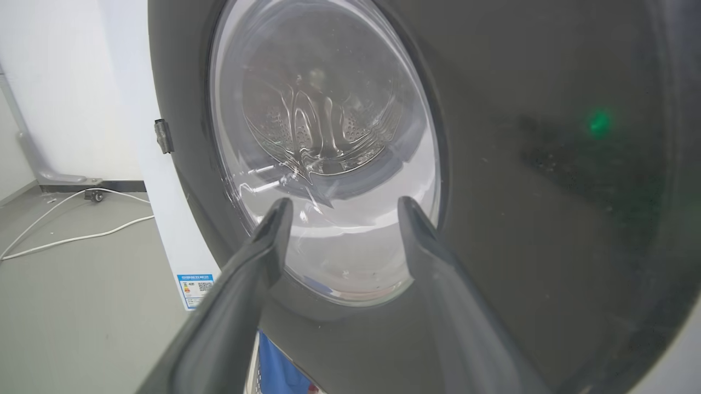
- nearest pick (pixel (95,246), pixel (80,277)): pixel (80,277)
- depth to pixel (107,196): 102.9cm
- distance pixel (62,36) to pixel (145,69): 77.7cm
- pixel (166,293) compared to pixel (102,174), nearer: pixel (166,293)
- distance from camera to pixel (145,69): 35.5cm
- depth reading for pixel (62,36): 75.5cm
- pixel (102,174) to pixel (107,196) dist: 8.9cm
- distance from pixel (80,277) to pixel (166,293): 26.1cm
